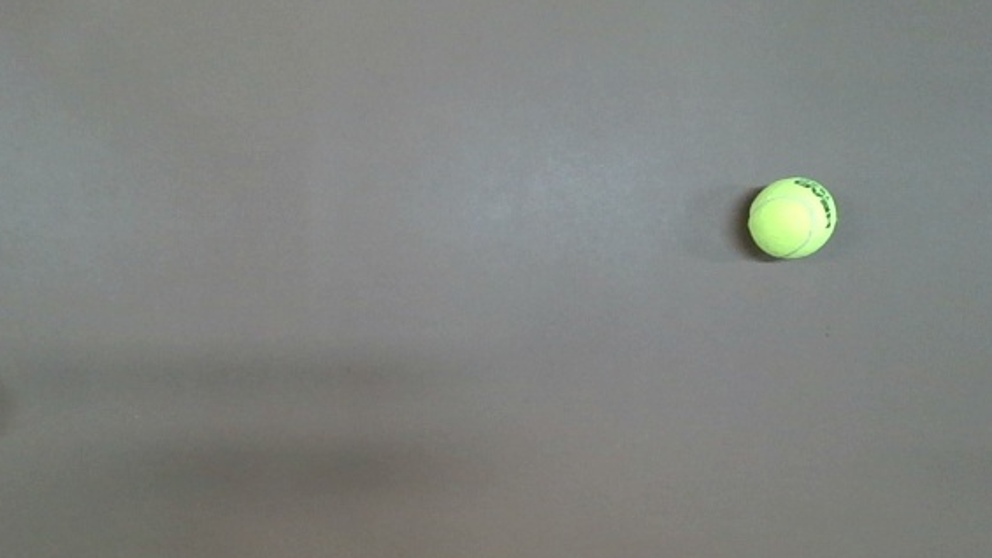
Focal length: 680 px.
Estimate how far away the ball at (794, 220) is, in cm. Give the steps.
Physical span ≈ 6.6 cm
Edges: (763, 189), (820, 246)
Apparent span = sqrt((820 - 763)^2 + (246 - 189)^2) = 81 px
Distance = focal length * physical span / apparent span = 680 * 6.6 / 81 = 55.4 cm
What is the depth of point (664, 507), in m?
0.64
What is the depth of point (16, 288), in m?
0.60
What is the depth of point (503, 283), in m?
0.61
